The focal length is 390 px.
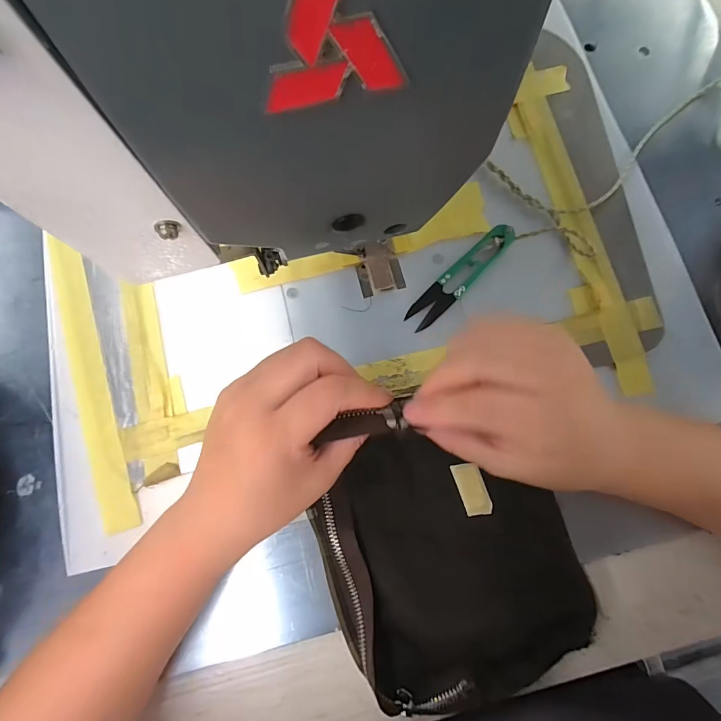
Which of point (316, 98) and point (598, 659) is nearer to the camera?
point (316, 98)

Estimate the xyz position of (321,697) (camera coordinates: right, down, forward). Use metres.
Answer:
(-0.026, 0.220, 0.256)

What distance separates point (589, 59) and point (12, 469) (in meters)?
0.564

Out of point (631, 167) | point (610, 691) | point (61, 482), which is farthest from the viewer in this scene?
point (631, 167)

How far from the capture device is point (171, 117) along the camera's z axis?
11.0 cm

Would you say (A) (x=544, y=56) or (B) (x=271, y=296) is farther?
(A) (x=544, y=56)

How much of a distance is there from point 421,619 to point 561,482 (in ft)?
0.443

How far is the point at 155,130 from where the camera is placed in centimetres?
10.8

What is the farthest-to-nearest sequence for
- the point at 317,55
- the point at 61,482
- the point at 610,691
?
the point at 61,482 > the point at 610,691 > the point at 317,55

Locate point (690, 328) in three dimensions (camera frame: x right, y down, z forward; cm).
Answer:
(24.5, -2.4, 28.6)

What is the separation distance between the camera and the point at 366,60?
0.094m

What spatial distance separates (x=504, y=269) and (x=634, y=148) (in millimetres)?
160

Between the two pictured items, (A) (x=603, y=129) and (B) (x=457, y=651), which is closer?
(B) (x=457, y=651)

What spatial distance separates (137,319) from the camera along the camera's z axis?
0.961ft

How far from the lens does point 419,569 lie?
255 mm

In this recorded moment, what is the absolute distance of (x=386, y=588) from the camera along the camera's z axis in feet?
0.827

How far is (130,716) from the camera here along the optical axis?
0.729ft

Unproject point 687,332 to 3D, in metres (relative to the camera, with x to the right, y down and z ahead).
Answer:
(0.243, -0.021, 0.286)

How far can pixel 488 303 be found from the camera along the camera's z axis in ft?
0.967

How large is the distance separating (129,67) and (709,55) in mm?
469

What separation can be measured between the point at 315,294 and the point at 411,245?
0.085 meters

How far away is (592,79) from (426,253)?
217mm

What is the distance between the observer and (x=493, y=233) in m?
0.298
